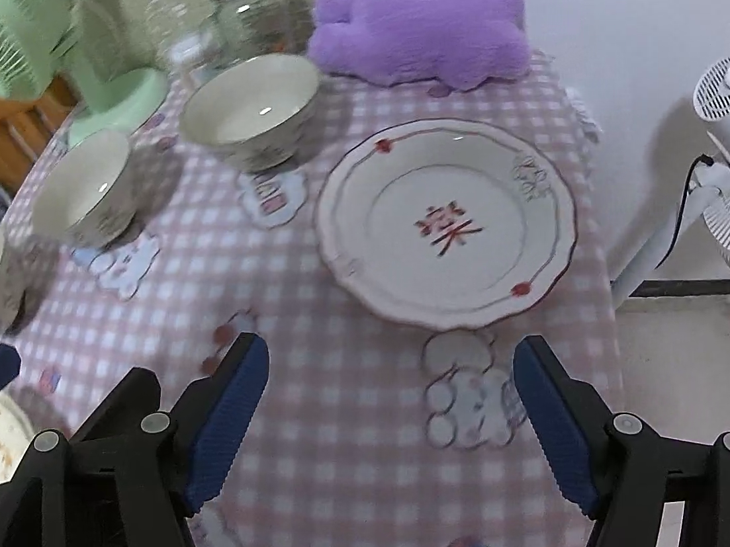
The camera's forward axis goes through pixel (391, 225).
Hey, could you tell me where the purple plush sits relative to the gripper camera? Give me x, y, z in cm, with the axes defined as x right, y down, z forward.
(1.2, -20.2, 35.5)
